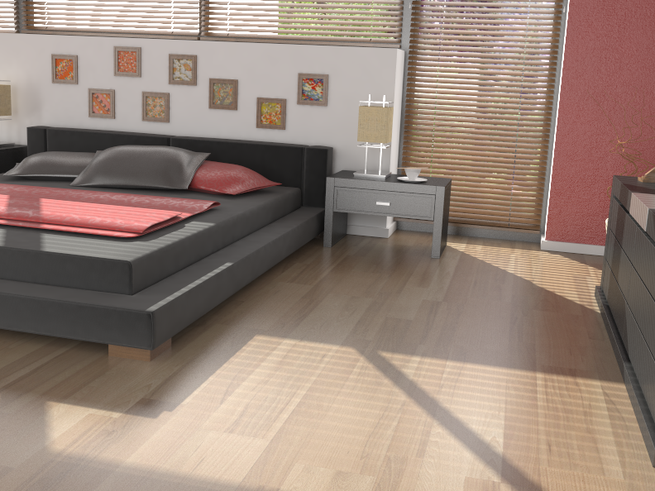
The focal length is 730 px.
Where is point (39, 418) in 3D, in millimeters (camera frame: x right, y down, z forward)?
(-816, 490, 2118)

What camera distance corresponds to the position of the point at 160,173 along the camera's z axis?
4189 millimetres

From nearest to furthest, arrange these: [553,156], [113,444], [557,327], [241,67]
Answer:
[113,444], [557,327], [553,156], [241,67]

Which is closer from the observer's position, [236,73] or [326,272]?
[326,272]

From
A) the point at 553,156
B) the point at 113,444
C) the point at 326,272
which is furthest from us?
the point at 553,156

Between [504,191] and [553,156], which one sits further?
[504,191]

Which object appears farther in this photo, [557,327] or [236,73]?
[236,73]

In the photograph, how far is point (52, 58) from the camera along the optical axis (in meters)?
5.11

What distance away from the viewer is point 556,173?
4499 millimetres

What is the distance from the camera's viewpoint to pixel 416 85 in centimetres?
478

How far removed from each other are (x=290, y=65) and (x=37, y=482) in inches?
134

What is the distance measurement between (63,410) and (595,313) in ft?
7.57

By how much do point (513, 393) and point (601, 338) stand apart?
2.53 feet

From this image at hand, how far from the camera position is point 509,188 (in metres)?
4.76

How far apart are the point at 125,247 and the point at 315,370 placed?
909 millimetres

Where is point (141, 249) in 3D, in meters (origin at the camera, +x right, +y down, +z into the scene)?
(-0.72, 0.01, 2.84)

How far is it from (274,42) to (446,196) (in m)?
1.67

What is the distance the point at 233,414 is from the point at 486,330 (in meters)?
1.27

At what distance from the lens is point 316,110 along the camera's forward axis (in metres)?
4.71

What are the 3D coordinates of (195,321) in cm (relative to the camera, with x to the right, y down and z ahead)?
(-53, 31, 298)

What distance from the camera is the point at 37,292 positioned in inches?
105

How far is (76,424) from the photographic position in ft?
6.87

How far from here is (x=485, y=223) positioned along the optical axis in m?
4.85
